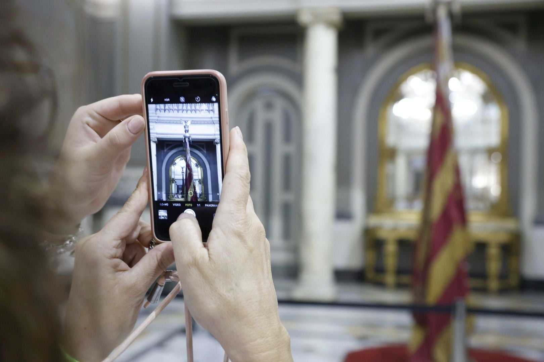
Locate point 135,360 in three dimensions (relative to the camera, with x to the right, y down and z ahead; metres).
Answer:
(-0.83, 1.09, 2.88)

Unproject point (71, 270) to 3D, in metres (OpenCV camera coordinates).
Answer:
(-0.09, 0.04, 0.21)

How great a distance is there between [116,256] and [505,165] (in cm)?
603

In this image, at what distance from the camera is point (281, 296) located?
15.2 feet

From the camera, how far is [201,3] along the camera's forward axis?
5.27m

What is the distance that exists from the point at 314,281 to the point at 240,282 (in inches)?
194

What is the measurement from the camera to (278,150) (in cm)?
614

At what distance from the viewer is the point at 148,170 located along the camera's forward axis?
50 cm

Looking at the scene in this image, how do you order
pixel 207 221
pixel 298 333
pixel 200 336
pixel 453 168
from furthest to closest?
pixel 298 333, pixel 200 336, pixel 453 168, pixel 207 221

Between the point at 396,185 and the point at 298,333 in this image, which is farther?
the point at 396,185

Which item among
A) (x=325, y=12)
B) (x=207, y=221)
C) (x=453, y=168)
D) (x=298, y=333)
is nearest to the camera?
(x=207, y=221)

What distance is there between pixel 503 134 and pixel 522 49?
102 centimetres

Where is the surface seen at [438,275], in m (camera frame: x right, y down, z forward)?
(0.82, 0.47, 2.34)

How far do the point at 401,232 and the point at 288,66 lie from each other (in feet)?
8.27

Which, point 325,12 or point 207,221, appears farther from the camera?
point 325,12

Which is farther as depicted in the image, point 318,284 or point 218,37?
point 218,37

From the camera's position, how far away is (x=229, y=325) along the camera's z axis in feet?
1.36

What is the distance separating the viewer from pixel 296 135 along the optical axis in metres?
6.11

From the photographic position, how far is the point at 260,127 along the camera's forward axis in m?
6.13

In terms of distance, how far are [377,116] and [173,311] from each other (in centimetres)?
405

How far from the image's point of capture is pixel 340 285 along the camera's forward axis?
5.61 metres

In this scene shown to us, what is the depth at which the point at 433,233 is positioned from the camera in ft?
7.78

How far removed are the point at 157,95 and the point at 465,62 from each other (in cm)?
597
